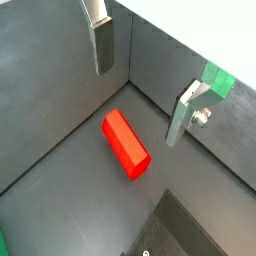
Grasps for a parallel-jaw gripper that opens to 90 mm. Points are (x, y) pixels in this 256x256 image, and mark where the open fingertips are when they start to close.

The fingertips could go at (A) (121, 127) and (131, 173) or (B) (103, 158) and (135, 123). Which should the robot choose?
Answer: B

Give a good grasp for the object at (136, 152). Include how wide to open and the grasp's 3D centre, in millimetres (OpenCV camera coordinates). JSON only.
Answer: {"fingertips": [[109, 158], [138, 134]], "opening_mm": 71, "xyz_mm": [0, 26, 311]}

